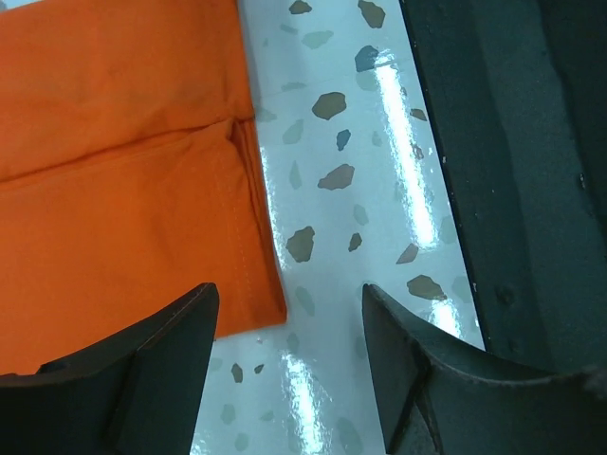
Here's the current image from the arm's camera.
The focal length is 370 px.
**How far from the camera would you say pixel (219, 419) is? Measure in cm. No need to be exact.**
around 20 cm

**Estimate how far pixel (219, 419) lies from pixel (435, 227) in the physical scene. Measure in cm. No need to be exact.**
around 16 cm

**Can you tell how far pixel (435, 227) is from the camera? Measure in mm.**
around 192 mm

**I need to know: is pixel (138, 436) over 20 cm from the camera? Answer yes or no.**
no

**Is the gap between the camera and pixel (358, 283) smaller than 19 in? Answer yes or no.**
yes

